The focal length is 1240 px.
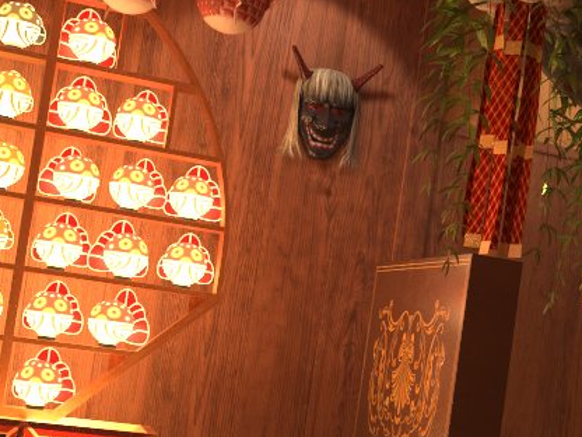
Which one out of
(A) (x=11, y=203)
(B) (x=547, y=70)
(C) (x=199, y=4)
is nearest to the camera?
(B) (x=547, y=70)

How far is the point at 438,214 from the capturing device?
4961 millimetres

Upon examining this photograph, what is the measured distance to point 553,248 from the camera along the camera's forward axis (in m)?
5.04

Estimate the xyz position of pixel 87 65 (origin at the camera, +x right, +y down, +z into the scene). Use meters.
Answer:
(-0.62, -0.48, 4.14)

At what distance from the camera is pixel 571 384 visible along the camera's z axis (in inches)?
197

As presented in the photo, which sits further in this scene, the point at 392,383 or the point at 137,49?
the point at 137,49

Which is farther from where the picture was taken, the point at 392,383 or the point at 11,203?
the point at 11,203

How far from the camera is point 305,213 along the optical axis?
16.0ft

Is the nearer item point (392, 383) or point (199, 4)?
point (392, 383)

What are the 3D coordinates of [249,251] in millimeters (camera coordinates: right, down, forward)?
(-151, 127, 4816)

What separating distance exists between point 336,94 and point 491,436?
1942 millimetres

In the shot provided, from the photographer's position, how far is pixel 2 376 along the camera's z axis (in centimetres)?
401

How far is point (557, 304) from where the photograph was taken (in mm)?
5023

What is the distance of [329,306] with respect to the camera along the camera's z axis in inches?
191

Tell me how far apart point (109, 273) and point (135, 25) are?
3.01 ft

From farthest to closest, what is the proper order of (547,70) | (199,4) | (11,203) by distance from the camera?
(11,203) → (199,4) → (547,70)

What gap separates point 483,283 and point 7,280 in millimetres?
2050

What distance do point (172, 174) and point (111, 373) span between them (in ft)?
3.20

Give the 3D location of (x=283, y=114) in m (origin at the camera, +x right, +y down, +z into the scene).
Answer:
(-0.02, -0.40, 4.88)

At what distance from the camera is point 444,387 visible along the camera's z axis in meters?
3.27

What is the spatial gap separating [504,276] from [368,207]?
5.52 feet

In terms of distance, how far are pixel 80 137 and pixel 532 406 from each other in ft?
6.87

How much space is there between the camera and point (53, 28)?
13.5 ft
